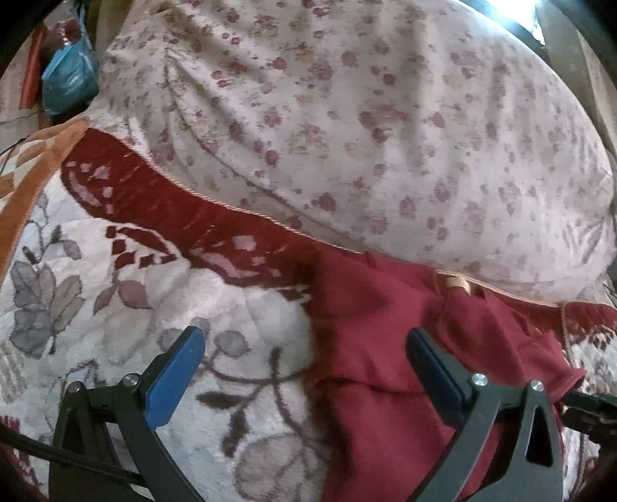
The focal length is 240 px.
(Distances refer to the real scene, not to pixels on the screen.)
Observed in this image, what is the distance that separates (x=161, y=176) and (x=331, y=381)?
0.35m

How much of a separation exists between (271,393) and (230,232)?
19.6 cm

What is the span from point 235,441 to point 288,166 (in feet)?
1.00

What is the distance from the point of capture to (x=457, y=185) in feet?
0.93

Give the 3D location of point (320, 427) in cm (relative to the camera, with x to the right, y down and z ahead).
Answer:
(1.1, 11.7, 13.4)

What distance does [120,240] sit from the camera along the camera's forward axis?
235mm

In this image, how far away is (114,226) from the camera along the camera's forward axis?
23.6 centimetres

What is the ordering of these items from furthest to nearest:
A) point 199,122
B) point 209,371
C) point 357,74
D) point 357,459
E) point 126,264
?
1. point 199,122
2. point 357,74
3. point 126,264
4. point 209,371
5. point 357,459

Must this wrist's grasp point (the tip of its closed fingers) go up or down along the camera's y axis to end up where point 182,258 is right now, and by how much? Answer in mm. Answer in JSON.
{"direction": "up", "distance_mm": 36}

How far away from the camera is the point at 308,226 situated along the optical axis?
13.00 inches

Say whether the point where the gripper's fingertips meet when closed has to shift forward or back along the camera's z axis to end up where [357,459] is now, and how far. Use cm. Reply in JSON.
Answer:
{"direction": "back", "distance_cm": 2.8}

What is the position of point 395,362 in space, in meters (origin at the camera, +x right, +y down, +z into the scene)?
(0.072, 0.083, 0.166)

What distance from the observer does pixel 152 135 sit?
30.0 cm

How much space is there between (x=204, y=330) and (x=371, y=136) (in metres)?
0.30

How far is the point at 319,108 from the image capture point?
11.27 inches

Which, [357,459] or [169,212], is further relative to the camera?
[169,212]

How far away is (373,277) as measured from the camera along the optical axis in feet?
0.73

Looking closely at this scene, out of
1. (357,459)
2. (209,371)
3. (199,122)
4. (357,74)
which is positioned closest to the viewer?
(357,459)

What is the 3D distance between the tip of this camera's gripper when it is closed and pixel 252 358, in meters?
0.07

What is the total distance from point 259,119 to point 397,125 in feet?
0.63

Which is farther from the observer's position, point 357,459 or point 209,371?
point 209,371

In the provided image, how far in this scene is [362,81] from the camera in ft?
0.87

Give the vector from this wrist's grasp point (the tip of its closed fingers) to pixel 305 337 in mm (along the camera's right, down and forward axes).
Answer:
(0, 31, 61)

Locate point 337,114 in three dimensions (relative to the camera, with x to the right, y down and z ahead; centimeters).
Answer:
(4.5, -20.2, 28.4)

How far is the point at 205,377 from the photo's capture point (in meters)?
0.15

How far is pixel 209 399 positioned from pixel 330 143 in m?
0.31

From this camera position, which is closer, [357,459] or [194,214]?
[357,459]
